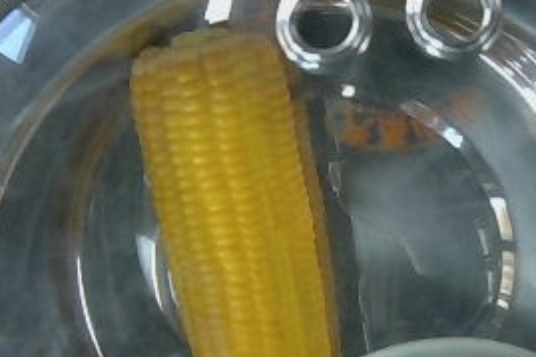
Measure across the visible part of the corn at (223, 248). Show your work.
True size ≈ 4.6 cm
Edge pixels: (168, 261), (324, 226)
Size in the image = √((324 - 168)² + (261 - 226)²) = 160 px
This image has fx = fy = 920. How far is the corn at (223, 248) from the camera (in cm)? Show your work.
Distance = focal length × true size / size in the image = 920 × 4.6 / 160 = 26.4 cm
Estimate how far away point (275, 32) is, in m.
0.254
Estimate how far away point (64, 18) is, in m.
0.215
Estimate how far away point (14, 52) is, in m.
0.211
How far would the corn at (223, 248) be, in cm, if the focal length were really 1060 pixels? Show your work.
Distance = focal length × true size / size in the image = 1060 × 4.6 / 160 = 30.5 cm
